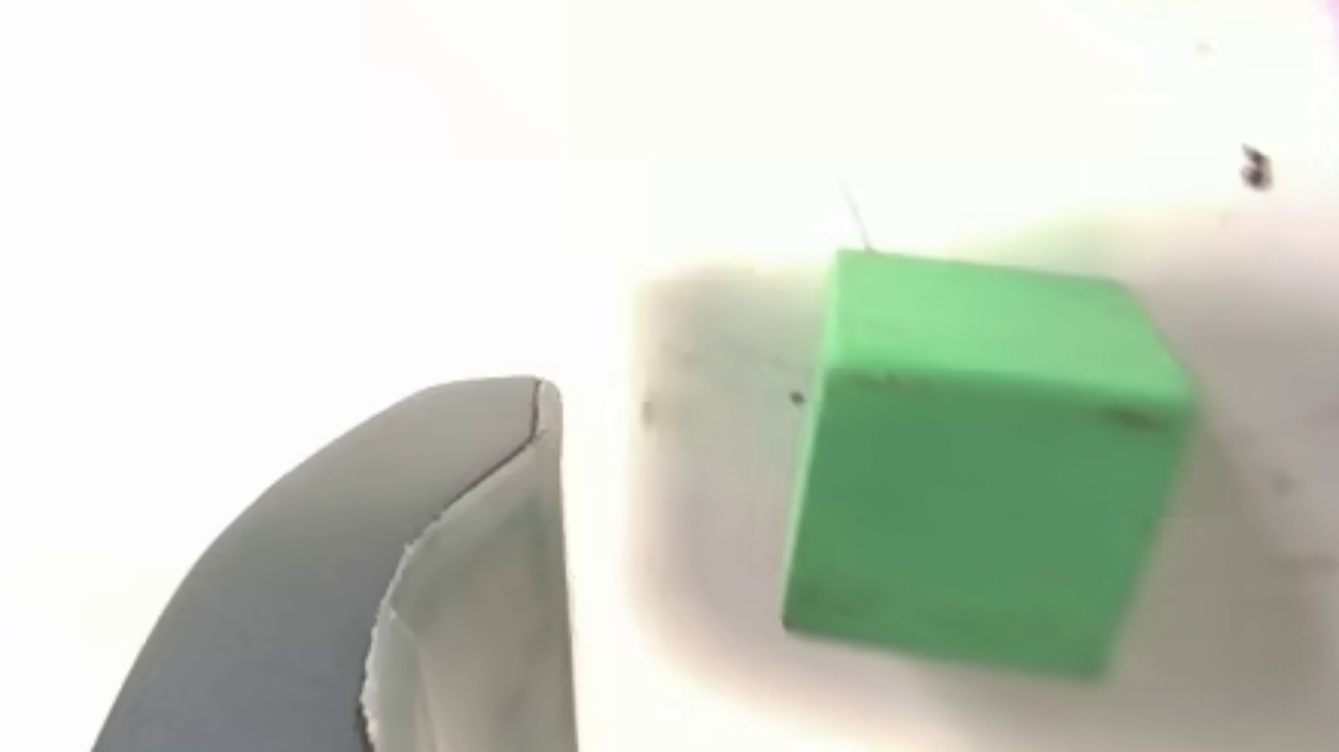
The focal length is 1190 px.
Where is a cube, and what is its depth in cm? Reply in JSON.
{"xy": [1002, 415], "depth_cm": 13.4}
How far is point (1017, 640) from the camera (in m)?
0.147
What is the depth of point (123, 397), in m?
0.205
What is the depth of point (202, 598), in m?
0.087
